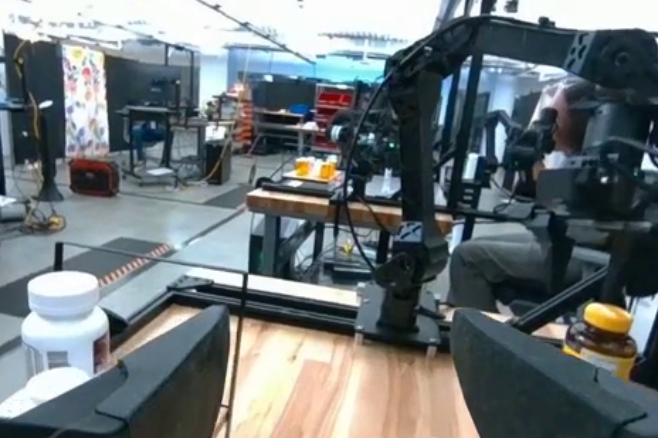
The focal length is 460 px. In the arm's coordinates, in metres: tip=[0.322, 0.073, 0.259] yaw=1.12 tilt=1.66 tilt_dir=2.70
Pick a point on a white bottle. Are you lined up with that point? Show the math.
White bottle: pixel (67, 323)
Going straight down, the gripper lands: below the picture
Offset right in the picture ≈ -0.190 m
Offset up in the picture ≈ 0.227 m
Picture right, in the arm's axes = (cos(yaw), sin(yaw)) = (cos(1.12), sin(1.12)) = (0.436, 0.900)
Picture up, in the arm's axes = (-sin(yaw), cos(yaw)) = (-0.900, 0.436)
Move = offset right × picture right + offset up × picture up = -0.190 × (0.436, 0.900) + 0.227 × (-0.900, 0.436) = (-0.287, -0.072) m
New position = tip + move = (0.322, 0.073) + (-0.287, -0.072) = (0.035, 0.001) m
Distance to move = √((-0.287)² + (-0.072)²) = 0.296 m
Lined up (within 0.02 m)? 0.296 ≥ 0.02, so no
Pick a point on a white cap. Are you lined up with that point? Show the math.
White cap: pixel (64, 291)
Going straight down, the gripper lands: below the picture
Offset right in the picture ≈ -0.195 m
Offset up in the picture ≈ 0.235 m
Picture right, in the arm's axes = (cos(yaw), sin(yaw)) = (cos(1.12), sin(1.12)) = (0.436, 0.900)
Picture up, in the arm's axes = (-sin(yaw), cos(yaw)) = (-0.900, 0.436)
Move = offset right × picture right + offset up × picture up = -0.195 × (0.436, 0.900) + 0.235 × (-0.900, 0.436) = (-0.297, -0.073) m
New position = tip + move = (0.322, 0.073) + (-0.297, -0.073) = (0.025, 0.000) m
Distance to move = √((-0.297)² + (-0.073)²) = 0.306 m
Lined up (within 0.02 m)? 0.306 ≥ 0.02, so no
